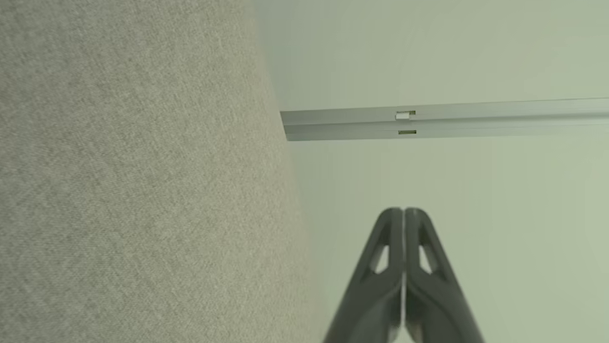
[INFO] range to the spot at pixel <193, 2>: 28.2 centimeters.
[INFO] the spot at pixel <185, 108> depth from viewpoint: 26.6 centimeters.
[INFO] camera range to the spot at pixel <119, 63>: 21.8 centimeters.
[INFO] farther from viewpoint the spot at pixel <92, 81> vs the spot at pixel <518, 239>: The spot at pixel <518, 239>.
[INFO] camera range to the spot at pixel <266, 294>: 36.7 centimeters.
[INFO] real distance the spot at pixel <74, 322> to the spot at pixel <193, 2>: 19.7 centimeters.
